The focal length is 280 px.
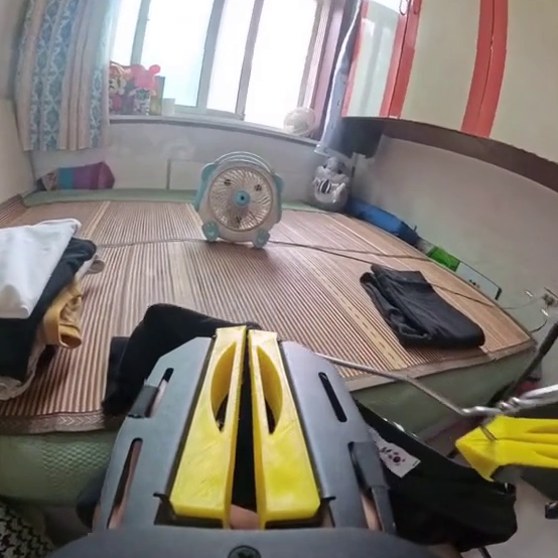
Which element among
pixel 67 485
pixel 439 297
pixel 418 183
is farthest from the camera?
pixel 418 183

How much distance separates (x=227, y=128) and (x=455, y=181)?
1.671 m

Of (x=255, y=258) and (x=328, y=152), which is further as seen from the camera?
(x=328, y=152)

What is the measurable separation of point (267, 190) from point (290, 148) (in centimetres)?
137.7

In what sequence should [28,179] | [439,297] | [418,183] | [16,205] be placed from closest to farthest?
[439,297]
[16,205]
[28,179]
[418,183]

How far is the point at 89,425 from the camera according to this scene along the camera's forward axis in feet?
1.127

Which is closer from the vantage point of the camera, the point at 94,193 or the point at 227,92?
the point at 94,193

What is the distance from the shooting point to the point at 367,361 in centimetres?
65.5

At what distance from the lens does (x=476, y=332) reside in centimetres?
84.5

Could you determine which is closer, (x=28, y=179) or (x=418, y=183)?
(x=28, y=179)

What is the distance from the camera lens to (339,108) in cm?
194.6

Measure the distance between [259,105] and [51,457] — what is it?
2795 millimetres

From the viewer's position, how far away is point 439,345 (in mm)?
766

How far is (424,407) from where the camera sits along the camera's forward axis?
628 mm

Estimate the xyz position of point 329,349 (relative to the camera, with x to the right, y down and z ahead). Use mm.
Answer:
(125, 164, 663)

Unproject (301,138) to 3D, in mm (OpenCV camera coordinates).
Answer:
(205, -1184, 2285)

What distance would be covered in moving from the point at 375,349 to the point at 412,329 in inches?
6.52

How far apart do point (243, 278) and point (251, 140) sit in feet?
5.521

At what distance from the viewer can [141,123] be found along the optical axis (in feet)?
5.787

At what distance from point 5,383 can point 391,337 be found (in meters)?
0.900

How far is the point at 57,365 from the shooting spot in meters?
0.425

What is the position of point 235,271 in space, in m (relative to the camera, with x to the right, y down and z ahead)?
(-0.141, -0.027, 0.922)

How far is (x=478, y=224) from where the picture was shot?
162.8 centimetres
